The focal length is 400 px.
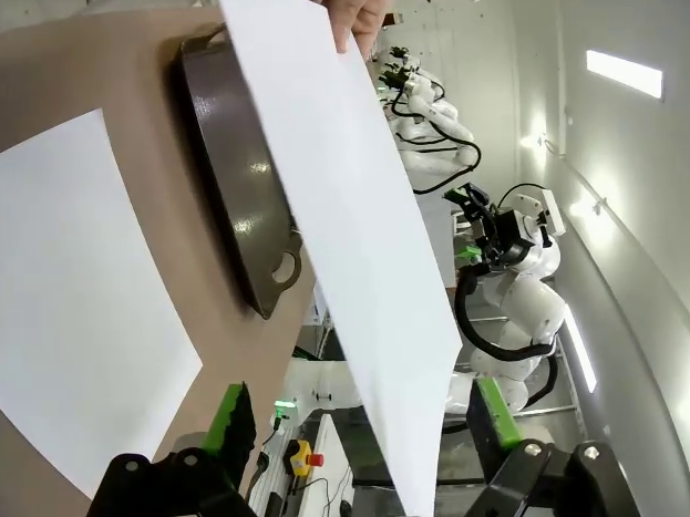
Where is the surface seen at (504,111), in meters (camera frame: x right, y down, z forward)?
(2.056, -1.928, 4.668)

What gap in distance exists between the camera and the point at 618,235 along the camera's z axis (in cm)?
291.3

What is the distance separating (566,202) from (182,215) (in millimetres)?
4334

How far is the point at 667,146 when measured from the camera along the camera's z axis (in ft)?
6.995

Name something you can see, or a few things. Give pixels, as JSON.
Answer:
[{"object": "sheet", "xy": [354, 236]}]

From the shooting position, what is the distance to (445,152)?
7.674ft

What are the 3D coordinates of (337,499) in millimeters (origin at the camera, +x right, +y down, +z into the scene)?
(-29, 836, 1211)

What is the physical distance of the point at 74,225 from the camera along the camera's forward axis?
26.3 centimetres

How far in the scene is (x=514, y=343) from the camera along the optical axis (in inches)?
31.06

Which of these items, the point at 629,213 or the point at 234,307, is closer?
the point at 234,307

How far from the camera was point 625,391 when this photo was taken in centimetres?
278.8

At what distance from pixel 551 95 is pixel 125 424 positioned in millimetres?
4761

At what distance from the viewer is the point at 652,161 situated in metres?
2.344

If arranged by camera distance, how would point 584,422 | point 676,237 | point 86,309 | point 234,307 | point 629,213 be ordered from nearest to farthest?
point 86,309
point 234,307
point 676,237
point 629,213
point 584,422

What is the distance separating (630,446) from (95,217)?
12.924ft

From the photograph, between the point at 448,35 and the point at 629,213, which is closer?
the point at 629,213

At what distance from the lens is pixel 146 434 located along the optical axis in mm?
316

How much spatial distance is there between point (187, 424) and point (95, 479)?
0.148 meters
